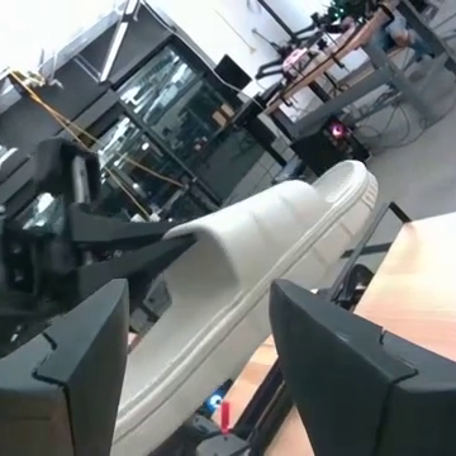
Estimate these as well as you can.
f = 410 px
**Question:** Do I correct left or right to get aligned with the slide at pixel [260, 274]?
**Answer:** Right, that's it.

